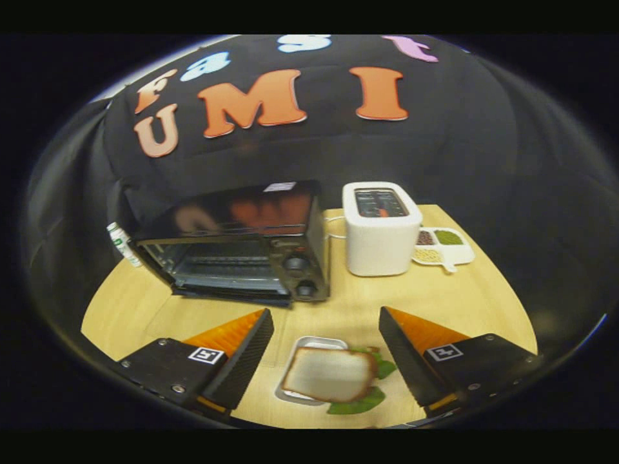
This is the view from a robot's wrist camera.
1. Determine whether the black toaster oven at (243, 248) or the wooden table at (358, 310) is closer to the camera.
Options: the wooden table | the black toaster oven
the wooden table
2. Can you tell if the small metal tray at (284, 394) is more than 10 centimeters away from the camera?
Options: Yes | No
Yes
3. how far away is the white pop-up toaster at (381, 232) from the camera in this shot
Options: 13.3 centimeters | 20.6 centimeters | 31.8 centimeters
31.8 centimeters
4. Would you say point (186, 298) is behind point (447, 290), depth-wise, from the camera's view?
Options: No | Yes
Yes
5. Who's closer to the camera, point (169, 227) or point (154, 313)?
Options: point (154, 313) | point (169, 227)
point (169, 227)
6. Find the distance between point (197, 290) and the camera.
Options: 79.1 centimeters | 40.2 centimeters
40.2 centimeters
7. Please tell me the depth of point (306, 348) as seen from the camera.
Options: 48.4 centimeters | 26.6 centimeters
26.6 centimeters
